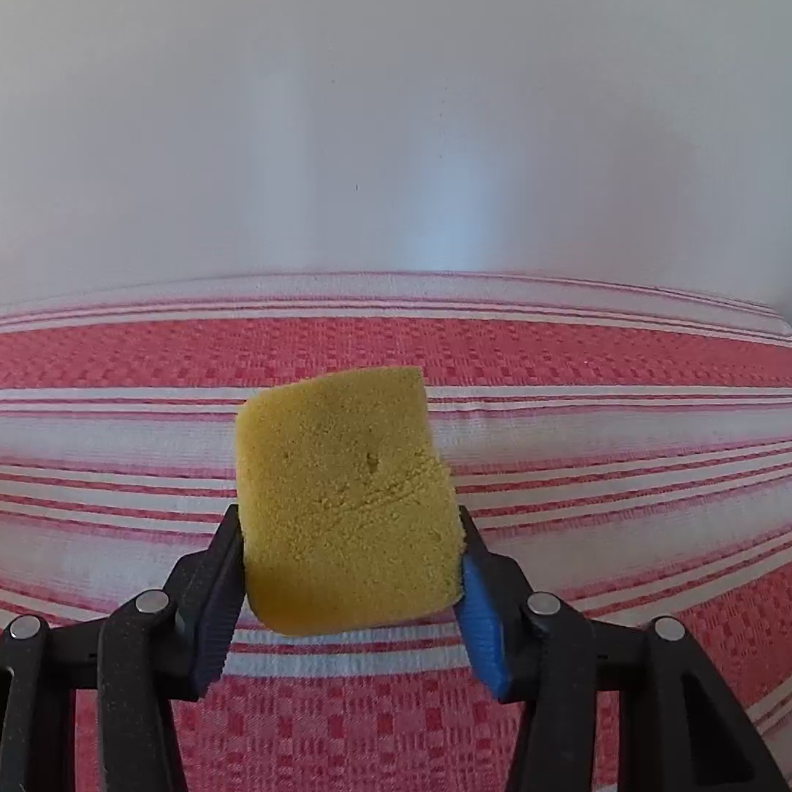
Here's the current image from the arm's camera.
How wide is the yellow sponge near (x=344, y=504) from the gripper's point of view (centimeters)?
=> 5.0
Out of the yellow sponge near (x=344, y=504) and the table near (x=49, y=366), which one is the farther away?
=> table
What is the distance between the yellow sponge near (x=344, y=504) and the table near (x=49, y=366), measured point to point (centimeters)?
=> 19.2
